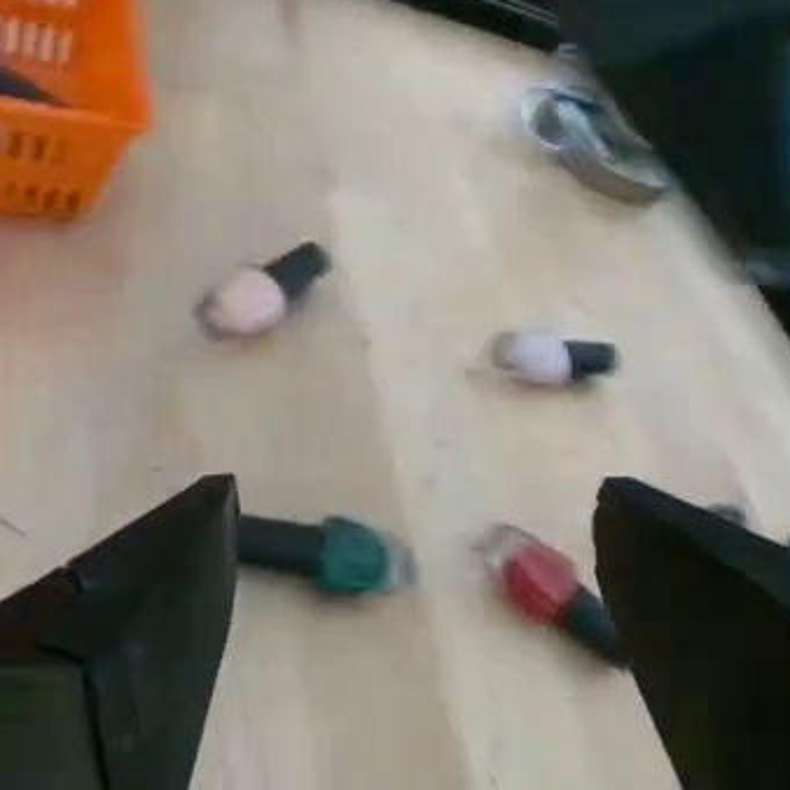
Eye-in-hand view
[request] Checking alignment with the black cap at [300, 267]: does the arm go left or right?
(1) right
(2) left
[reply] (2)
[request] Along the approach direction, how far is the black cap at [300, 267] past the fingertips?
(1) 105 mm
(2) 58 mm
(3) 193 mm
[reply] (3)
